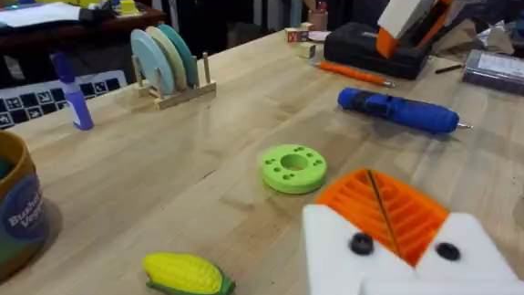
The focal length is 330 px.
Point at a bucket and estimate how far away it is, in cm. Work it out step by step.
Position in the image: (14, 214)
Opposite edges: (25, 142), (25, 265)
Size in pixels = 265 − 142 = 123 px
True size ≈ 11.7 cm
Distance = focal length × true size ÷ size in pixels = 330 × 11.7 ÷ 123 = 31.4 cm
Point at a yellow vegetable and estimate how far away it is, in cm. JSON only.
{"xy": [187, 275], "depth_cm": 29.4}
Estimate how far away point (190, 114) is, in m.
0.577
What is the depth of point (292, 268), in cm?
33.9
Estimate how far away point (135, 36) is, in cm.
56.4
